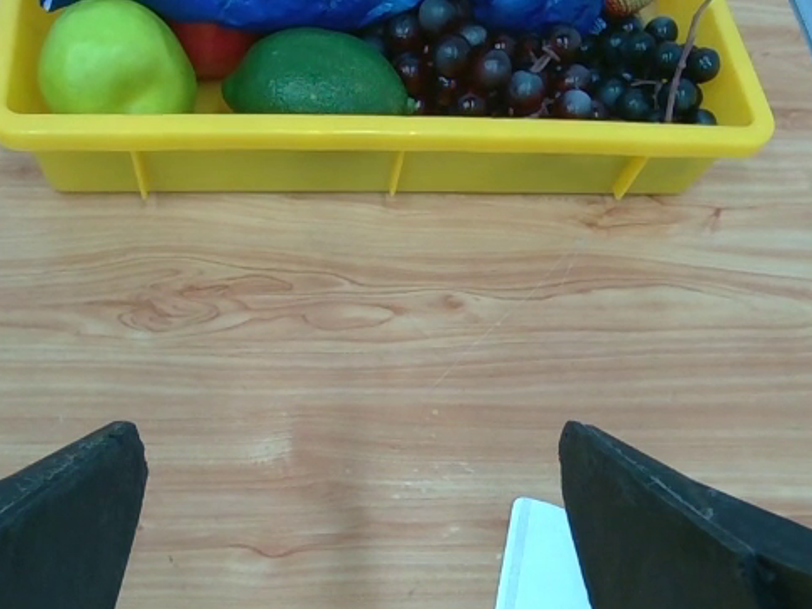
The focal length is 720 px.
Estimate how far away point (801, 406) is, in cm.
35.9
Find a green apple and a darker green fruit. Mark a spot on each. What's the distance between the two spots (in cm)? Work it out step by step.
Green apple: pixel (111, 59), depth ≈ 31.4 cm
Darker green fruit: pixel (316, 71), depth ≈ 33.5 cm
Offset in the image plane ≈ 8.9 cm
Depth offset = 33.5 − 31.4 = 2.1 cm
Total distance = √(offset in the image plane² + depth offset²) = √(8.9² + 2.1²) = 9.1 cm
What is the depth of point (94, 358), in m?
0.328
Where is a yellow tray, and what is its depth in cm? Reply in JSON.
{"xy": [374, 130], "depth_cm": 32.1}
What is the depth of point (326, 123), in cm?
31.9
